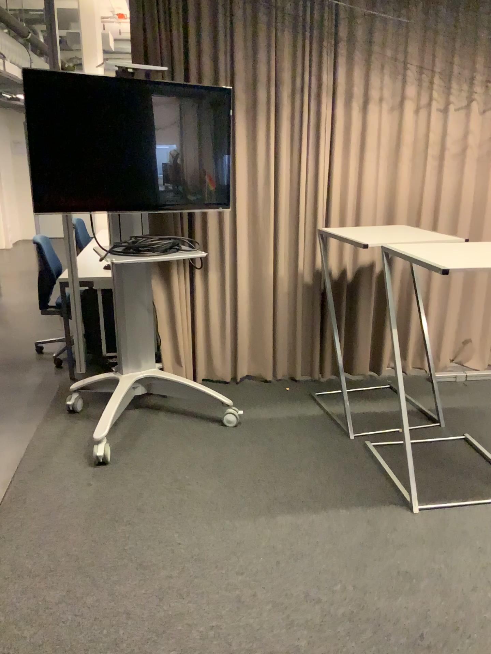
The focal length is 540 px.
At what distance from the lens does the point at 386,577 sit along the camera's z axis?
203 cm

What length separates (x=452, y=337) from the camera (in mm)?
3850

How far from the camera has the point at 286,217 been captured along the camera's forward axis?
3.53 metres

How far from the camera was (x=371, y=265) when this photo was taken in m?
3.63

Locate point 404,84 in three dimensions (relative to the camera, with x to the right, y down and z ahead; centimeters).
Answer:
(98, -145, 334)

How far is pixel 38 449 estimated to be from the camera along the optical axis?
9.49 ft

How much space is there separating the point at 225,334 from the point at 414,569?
1988 mm

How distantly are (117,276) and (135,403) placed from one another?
0.81 metres

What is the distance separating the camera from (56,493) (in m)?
2.52

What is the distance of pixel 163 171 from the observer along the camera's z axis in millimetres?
2920

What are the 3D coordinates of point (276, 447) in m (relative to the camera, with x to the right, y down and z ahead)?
(0.17, 0.69, 2.95)

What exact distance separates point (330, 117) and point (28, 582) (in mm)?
2884

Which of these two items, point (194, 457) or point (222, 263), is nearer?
point (194, 457)

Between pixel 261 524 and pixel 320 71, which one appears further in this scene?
pixel 320 71

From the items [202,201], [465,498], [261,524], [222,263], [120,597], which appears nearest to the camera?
[120,597]

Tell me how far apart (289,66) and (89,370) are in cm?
241

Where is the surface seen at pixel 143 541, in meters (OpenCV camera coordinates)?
(-0.41, 0.90, 2.21)

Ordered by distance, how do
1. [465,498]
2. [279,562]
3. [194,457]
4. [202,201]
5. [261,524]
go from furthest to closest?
1. [202,201]
2. [194,457]
3. [465,498]
4. [261,524]
5. [279,562]

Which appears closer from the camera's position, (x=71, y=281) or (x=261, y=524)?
(x=261, y=524)

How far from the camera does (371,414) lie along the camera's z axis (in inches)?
130

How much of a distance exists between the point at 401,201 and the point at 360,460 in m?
1.72

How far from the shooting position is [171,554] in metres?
2.14

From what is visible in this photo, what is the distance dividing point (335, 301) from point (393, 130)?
3.74 feet
